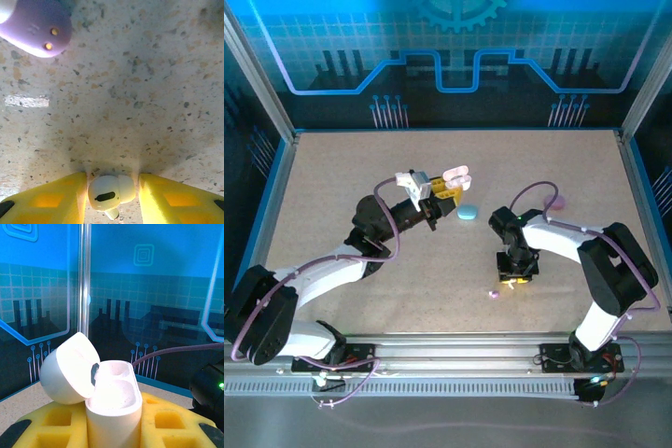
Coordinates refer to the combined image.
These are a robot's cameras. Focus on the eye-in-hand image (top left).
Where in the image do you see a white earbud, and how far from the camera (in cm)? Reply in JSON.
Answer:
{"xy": [108, 192], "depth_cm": 8.4}

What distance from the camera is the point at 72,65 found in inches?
2.41

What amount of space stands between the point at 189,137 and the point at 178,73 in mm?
29

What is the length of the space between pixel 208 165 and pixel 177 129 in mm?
28

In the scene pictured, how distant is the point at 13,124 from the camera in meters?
0.075

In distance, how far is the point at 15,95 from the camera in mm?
68

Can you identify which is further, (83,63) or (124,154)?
(124,154)

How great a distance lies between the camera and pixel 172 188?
71 mm

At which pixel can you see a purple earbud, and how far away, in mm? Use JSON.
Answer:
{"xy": [37, 28], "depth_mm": 43}

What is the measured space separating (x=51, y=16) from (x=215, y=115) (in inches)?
2.58

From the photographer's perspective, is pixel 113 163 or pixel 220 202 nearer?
pixel 220 202

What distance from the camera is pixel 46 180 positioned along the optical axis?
0.308 ft

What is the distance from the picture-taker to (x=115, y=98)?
67 mm

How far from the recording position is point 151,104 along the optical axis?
6.8 centimetres

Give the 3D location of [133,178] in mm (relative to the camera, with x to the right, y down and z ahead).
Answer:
(11, 33, 91)

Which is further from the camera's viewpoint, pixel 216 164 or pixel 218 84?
pixel 216 164

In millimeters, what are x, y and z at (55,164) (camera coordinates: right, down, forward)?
(-27, 25, 87)

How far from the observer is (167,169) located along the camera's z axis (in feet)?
0.284
